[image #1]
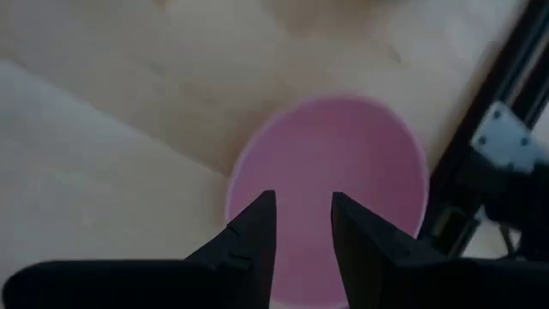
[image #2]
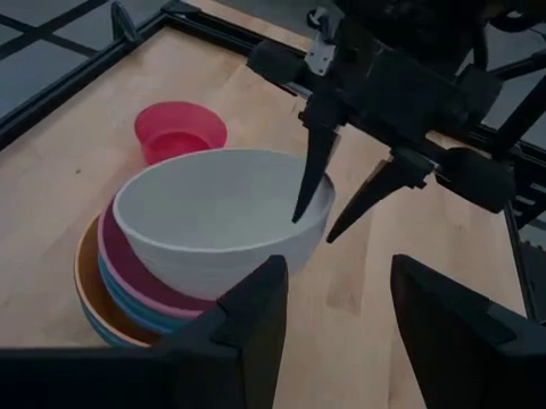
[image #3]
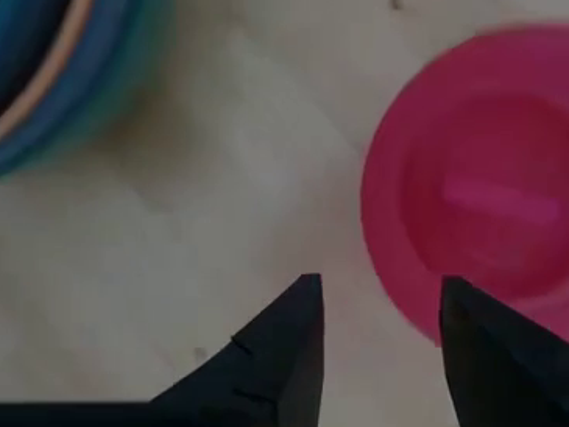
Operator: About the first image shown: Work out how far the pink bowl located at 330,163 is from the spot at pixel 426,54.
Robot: ~148 mm.
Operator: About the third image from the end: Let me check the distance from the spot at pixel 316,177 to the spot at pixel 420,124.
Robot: ~128 mm.
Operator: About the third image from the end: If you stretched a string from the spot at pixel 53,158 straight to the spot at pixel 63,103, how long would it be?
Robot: ~40 mm.
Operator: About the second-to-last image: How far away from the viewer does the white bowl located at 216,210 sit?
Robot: ~324 mm.
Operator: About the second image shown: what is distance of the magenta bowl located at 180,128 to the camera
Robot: ~552 mm.
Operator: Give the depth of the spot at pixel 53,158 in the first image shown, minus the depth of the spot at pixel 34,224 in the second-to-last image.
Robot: -222 mm.
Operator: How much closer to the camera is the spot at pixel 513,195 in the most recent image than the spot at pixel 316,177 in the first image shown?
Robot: 38 mm.
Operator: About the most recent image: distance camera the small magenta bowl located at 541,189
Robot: ~207 mm.
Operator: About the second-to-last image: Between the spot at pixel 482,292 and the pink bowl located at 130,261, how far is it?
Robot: ~466 mm.
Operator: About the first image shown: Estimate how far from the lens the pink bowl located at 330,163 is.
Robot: ~243 mm.
